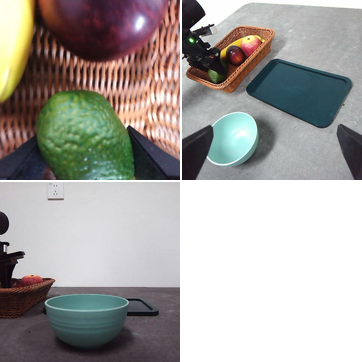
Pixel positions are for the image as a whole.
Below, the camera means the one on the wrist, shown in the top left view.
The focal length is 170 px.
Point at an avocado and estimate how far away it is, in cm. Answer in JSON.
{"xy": [84, 137], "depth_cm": 7.6}
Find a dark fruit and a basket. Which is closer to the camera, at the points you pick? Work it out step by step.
Dark fruit: at (103, 26), depth: about 7.5 cm
Basket: at (161, 93), depth: about 14.7 cm
Depths: 7.5 < 14.7
Answer: dark fruit
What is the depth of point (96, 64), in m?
0.138
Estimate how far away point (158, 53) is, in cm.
14.1
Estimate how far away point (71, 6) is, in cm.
7.3
